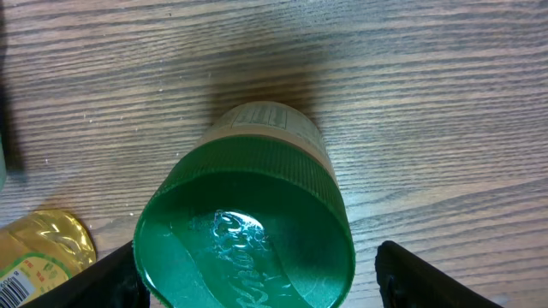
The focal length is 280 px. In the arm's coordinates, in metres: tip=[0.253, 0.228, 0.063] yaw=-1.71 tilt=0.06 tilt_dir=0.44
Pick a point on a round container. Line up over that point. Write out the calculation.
Round container: pixel (242, 240)
Spot straight below the gripper: (270, 254)
Error right in the picture ≈ -0.007 m
Error up in the picture ≈ 0.017 m
Picture right, in the arm's axes = (cos(yaw), sin(yaw)) = (cos(-1.71), sin(-1.71)) = (-0.139, -0.990)
Picture up, in the arm's axes = (-sin(yaw), cos(yaw)) = (0.990, -0.139)
Move = error right × picture right + error up × picture up = -0.007 × (-0.139, -0.990) + 0.017 × (0.990, -0.139) = (0.018, 0.005) m
New position = tip + move = (0.253, 0.228) + (0.018, 0.005) = (0.271, 0.233) m
Distance to move = √(0.018² + 0.005²) = 0.019 m
Lined up before moving (within 0.02 m)? 0.019 < 0.02, so yes
